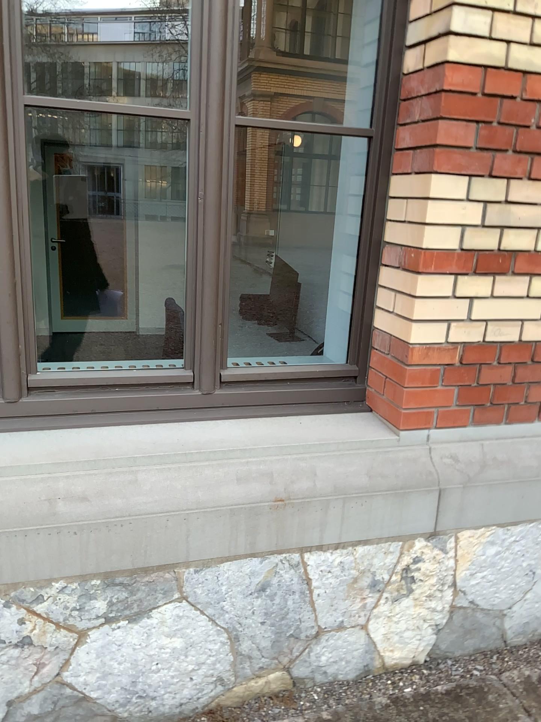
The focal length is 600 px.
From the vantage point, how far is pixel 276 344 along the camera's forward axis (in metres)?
3.77

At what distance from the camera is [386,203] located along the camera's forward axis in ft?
6.00

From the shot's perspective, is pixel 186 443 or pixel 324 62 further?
pixel 324 62

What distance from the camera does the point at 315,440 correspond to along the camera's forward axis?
6.01ft

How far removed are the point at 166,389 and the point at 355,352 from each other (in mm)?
665

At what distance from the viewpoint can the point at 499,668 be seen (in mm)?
2033

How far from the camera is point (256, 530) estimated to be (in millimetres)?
1699

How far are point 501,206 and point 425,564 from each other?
1.14 meters

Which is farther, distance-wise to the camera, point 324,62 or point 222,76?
point 324,62

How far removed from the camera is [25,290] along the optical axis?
1.71 meters

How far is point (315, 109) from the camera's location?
3.90 m

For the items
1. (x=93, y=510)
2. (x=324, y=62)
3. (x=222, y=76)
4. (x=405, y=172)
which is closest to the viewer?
(x=93, y=510)

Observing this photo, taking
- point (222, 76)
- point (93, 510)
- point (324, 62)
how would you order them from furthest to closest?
point (324, 62) > point (222, 76) > point (93, 510)

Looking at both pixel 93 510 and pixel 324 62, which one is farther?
pixel 324 62

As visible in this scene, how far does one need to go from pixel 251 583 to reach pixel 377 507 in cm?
44

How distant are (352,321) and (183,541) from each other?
0.92m

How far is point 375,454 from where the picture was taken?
184cm

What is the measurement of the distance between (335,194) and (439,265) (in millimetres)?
1765

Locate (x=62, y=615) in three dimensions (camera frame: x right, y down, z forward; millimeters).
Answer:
(-558, 703, 1602)

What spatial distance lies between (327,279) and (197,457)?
2032mm

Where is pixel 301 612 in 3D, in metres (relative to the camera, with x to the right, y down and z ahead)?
(0.10, 0.80, 1.84)

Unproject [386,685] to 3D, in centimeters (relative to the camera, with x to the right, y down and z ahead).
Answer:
(38, 109, 196)

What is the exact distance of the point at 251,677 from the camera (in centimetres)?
187
